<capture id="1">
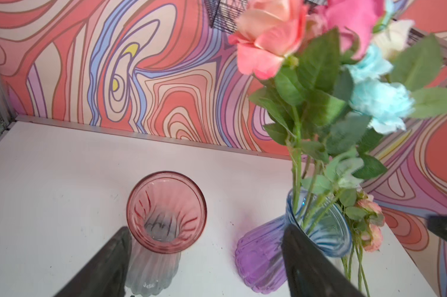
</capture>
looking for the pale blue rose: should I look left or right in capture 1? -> right
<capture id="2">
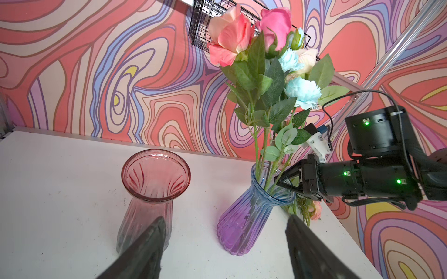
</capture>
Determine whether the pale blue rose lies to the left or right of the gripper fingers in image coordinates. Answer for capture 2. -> right
